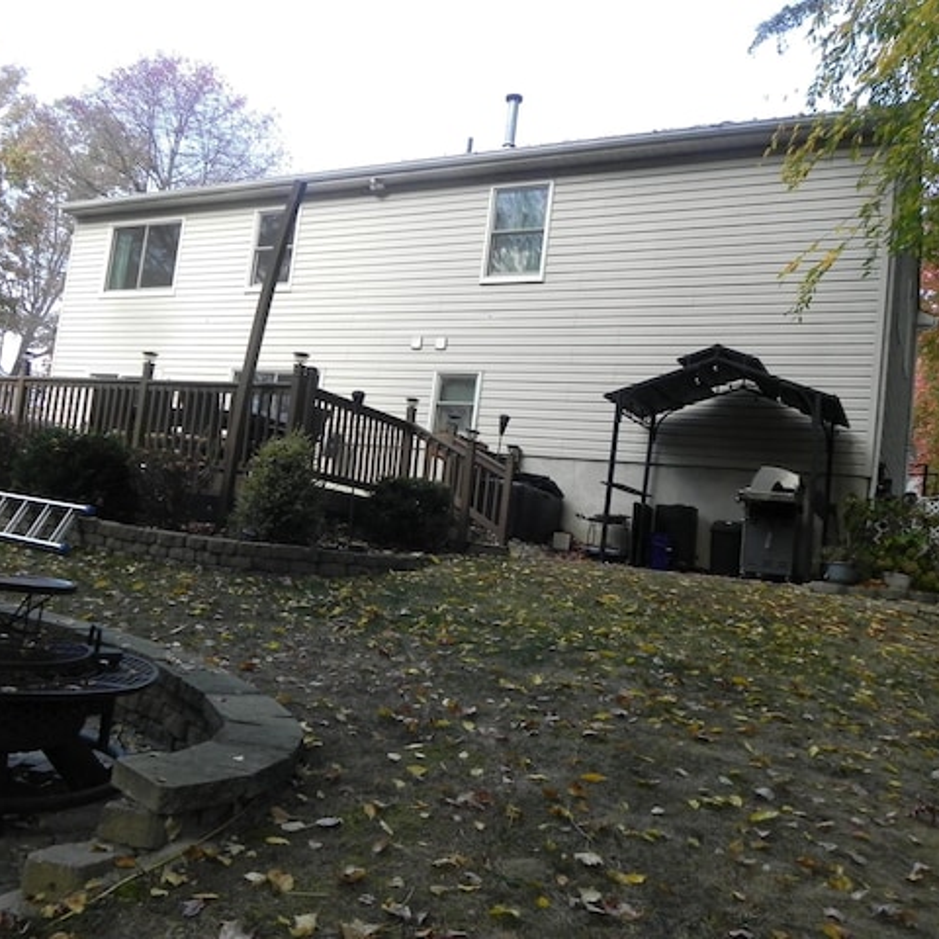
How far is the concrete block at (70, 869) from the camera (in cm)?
232.4
